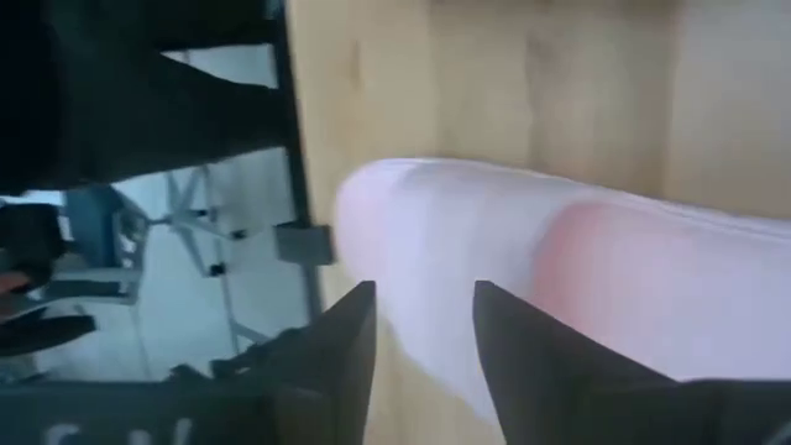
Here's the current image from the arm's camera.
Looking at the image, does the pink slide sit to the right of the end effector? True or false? true
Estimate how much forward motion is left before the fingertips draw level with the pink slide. 3.1 centimetres
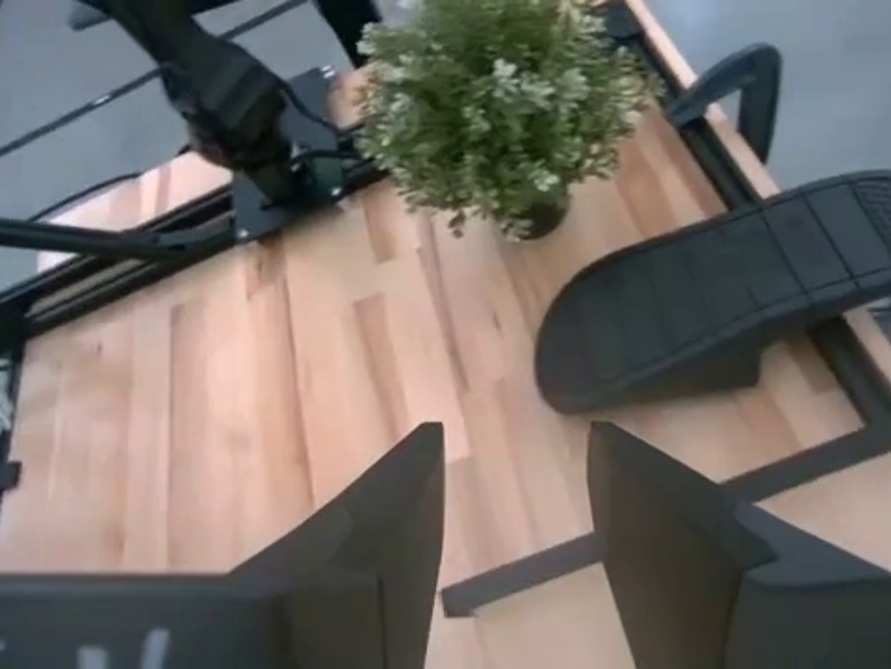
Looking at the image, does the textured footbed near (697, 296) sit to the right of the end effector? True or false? true
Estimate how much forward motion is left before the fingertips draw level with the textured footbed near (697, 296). 28.1 centimetres
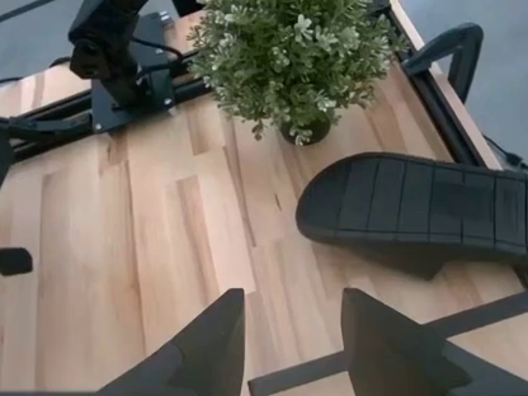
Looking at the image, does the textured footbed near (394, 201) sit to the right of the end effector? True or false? true
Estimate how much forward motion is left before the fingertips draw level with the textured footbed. 28.8 centimetres
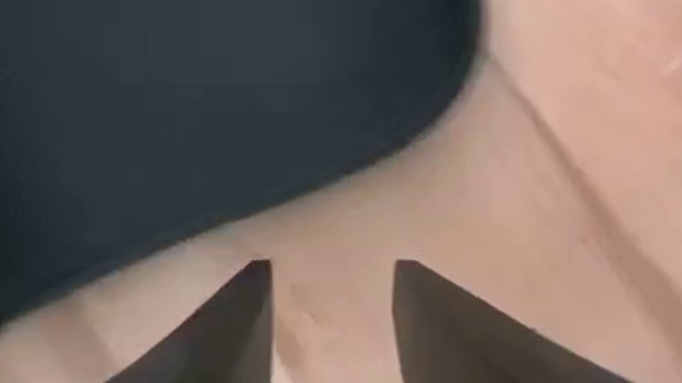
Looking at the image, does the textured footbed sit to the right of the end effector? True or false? false
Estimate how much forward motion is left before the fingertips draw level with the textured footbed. 4.7 centimetres
